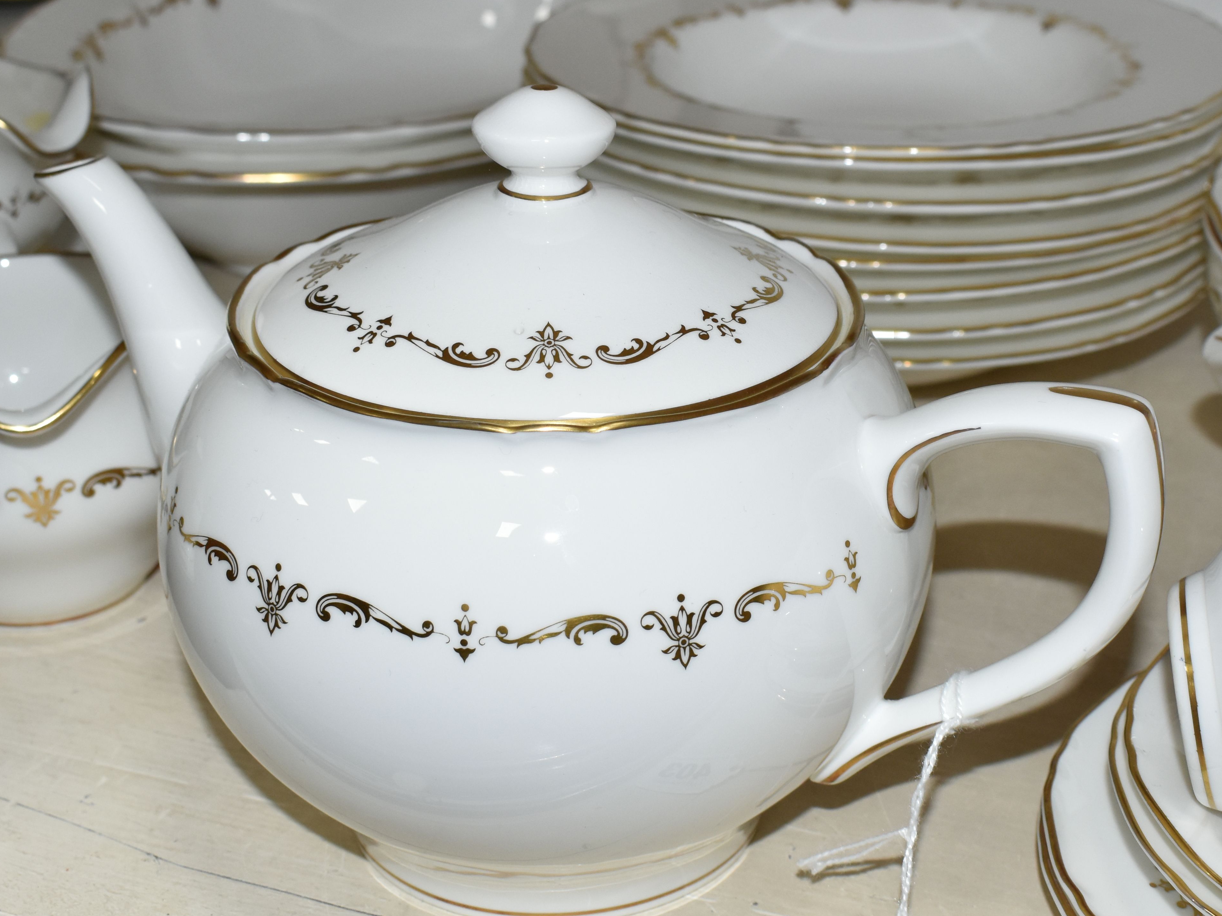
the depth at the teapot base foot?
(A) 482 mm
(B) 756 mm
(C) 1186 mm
(A) 482 mm

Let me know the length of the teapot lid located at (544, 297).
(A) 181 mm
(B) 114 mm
(B) 114 mm

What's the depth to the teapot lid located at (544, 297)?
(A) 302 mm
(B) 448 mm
(B) 448 mm

